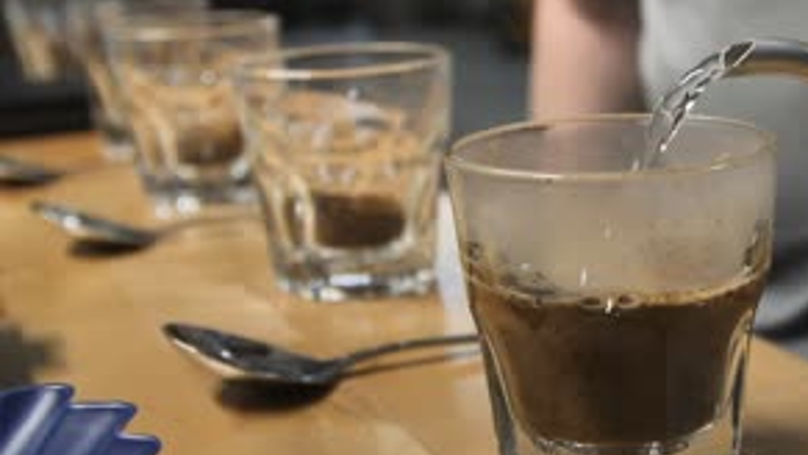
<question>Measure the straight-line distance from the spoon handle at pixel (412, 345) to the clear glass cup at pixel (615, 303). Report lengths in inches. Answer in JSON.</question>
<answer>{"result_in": 5.6}</answer>
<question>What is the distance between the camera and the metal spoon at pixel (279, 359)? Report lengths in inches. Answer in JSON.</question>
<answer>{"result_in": 28.6}</answer>
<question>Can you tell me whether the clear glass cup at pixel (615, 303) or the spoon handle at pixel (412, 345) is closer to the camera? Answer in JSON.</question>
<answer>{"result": "clear glass cup"}</answer>
